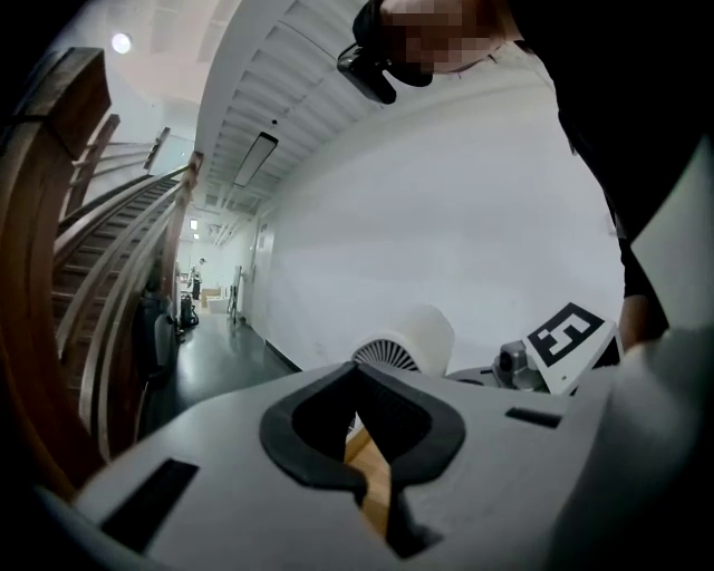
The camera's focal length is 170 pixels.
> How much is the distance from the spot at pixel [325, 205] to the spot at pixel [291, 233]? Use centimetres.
It's about 66.4 cm.
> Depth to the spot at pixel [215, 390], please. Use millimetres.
The depth is 896 mm.
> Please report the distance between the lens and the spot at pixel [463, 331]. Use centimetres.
It's about 72.6 cm away.
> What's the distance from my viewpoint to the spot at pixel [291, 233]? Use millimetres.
It's 1970 mm away.
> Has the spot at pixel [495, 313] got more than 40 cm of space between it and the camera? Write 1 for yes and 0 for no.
1
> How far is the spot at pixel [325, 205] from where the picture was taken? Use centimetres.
About 155.2 cm from the camera.
